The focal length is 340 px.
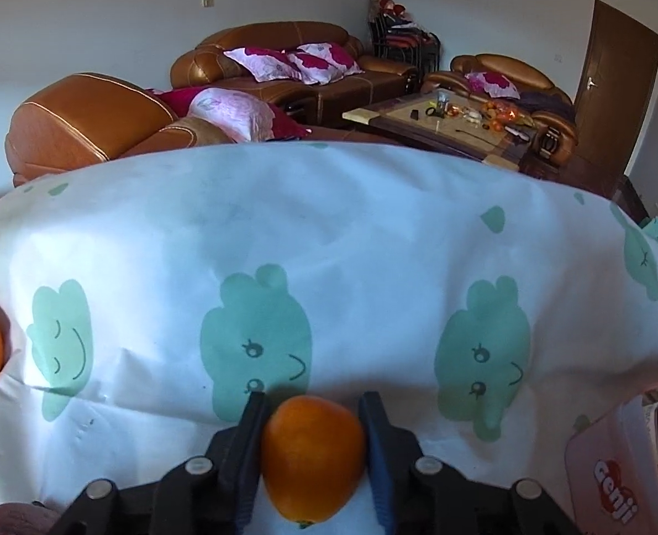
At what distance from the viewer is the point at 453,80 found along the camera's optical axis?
9.015 ft

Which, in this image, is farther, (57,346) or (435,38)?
(435,38)

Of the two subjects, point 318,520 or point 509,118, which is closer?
point 318,520

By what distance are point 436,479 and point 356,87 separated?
2550 millimetres

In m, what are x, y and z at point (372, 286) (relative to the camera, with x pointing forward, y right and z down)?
(0.123, 0.016, 0.007)

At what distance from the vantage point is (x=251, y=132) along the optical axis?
100.6 cm

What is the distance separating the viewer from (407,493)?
0.064 metres

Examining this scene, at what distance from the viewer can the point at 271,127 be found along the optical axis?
112.2cm

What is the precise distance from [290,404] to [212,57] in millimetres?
2380

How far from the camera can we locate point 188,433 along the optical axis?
10.6 centimetres

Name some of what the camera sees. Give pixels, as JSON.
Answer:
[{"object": "pink tin", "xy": [616, 470]}]

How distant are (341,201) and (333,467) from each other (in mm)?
93

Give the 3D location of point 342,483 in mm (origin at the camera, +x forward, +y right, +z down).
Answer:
(82, 4, 61)

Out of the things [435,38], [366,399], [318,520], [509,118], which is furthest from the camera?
[435,38]

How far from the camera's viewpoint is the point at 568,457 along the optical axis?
0.342 ft

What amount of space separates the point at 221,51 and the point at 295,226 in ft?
7.855

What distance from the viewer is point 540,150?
254.7 centimetres

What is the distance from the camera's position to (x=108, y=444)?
0.097m
